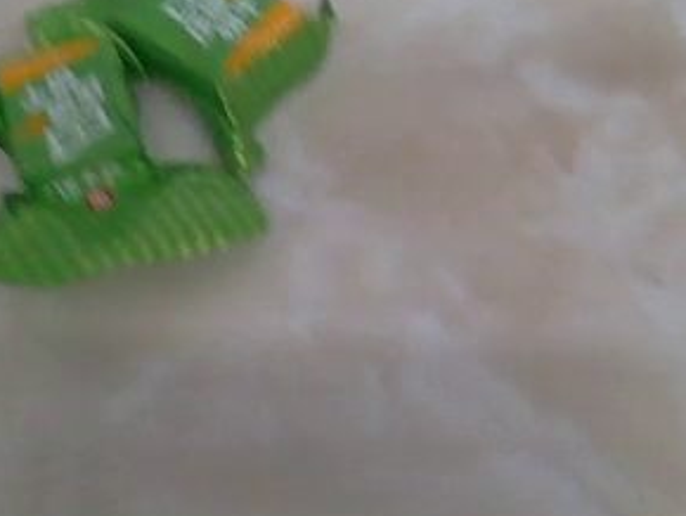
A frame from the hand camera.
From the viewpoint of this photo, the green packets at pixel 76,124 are 0.221 meters away.
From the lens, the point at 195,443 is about 0.194 meters away.
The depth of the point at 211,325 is 0.211 meters.
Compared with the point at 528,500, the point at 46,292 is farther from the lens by 0.029 meters.
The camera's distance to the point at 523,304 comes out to 0.214 meters.
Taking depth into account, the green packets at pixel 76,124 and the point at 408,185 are 0.082 meters apart.
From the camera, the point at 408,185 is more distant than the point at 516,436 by 0.039 meters.
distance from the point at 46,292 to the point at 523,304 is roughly 0.111 meters
